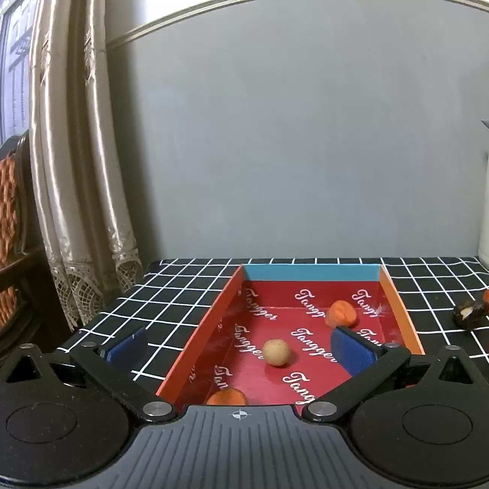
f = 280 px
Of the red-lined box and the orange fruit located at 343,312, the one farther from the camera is the orange fruit.
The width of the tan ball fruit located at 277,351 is 2.6 centimeters.
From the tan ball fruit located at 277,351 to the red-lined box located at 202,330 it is 6.6 centimeters.
